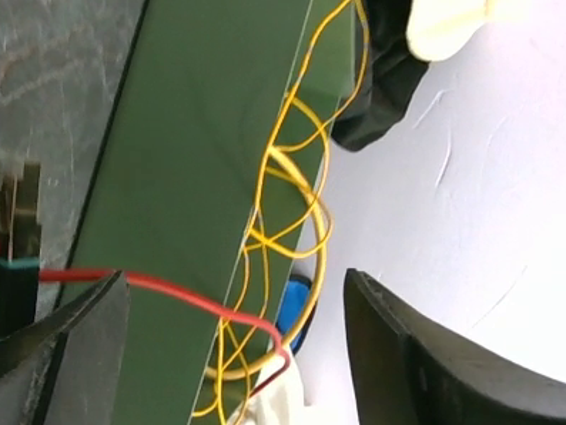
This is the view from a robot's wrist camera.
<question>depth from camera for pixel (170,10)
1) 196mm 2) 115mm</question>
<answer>1</answer>
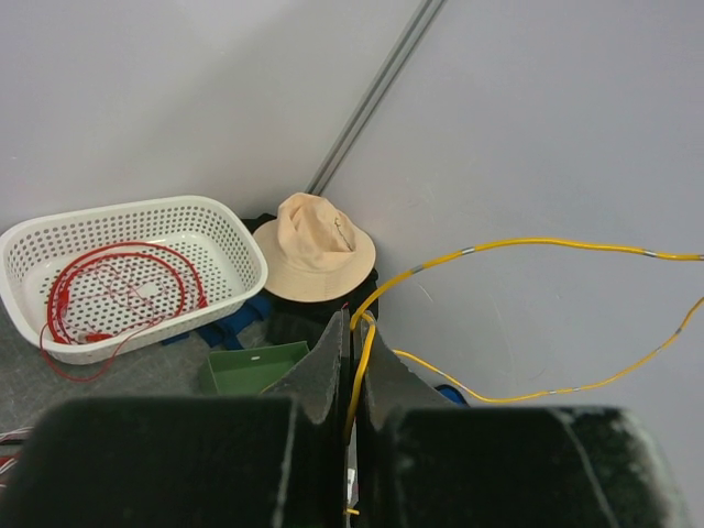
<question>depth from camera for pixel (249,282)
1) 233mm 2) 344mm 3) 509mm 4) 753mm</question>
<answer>4</answer>
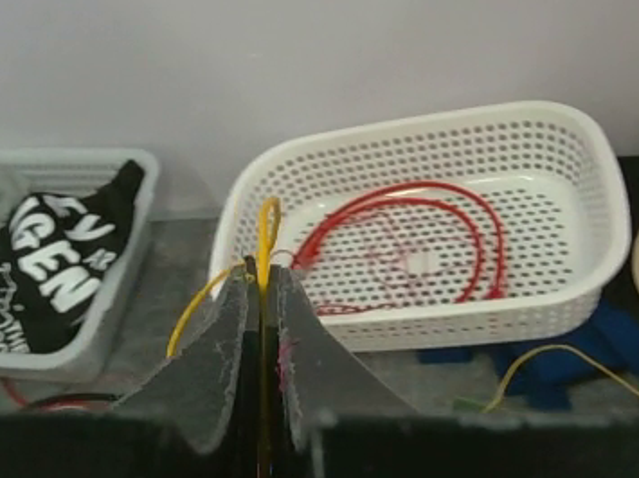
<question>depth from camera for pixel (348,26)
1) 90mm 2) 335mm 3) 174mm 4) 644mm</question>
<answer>4</answer>
